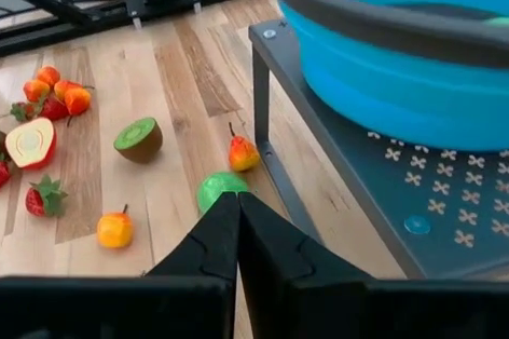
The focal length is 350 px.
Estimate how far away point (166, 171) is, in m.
0.370
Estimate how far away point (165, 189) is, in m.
0.352
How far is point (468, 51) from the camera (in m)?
0.098
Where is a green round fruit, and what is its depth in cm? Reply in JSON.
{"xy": [223, 181], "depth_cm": 32.1}
